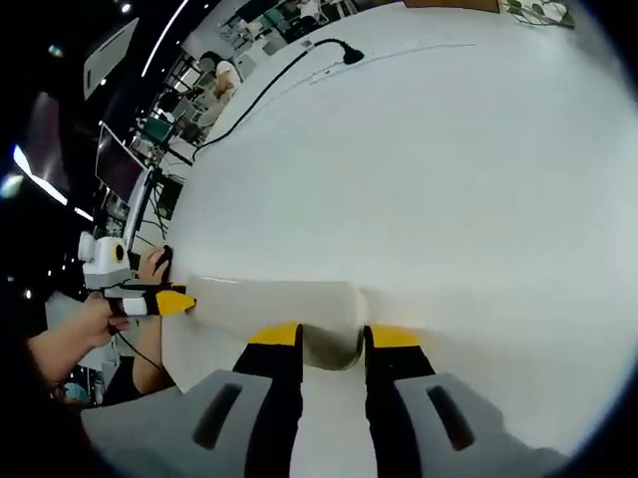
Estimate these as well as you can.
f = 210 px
Prompt: What's the depth of the spot at pixel (266, 285) in this frame? Round it. Write numbers in words.
Response: Fifteen centimetres.

Prompt: Tell me which of the spot at pixel (448, 268) and the cutlery case at (269, 304) is more distant from the lens.
Response: The cutlery case at (269, 304).

Prompt: Need depth of the spot at pixel (210, 232) from the camera. Round it. Write numbers in words.
Response: Twenty-nine centimetres.

Prompt: What is the depth value of the spot at pixel (386, 157)? Round it. Write numbers in words.
Response: Seventeen centimetres.

Prompt: Depth of the spot at pixel (487, 305) from the viewer? Round it. Write numbers in words.
Response: Ten centimetres.

Prompt: Is the spot at pixel (440, 130) nearer than 8 centimetres to the camera or not? (yes/no)
Response: No.

Prompt: If I'm looking through this camera, how far away is the spot at pixel (445, 86)? Round it. Write numbers in words.
Response: Seventeen centimetres.

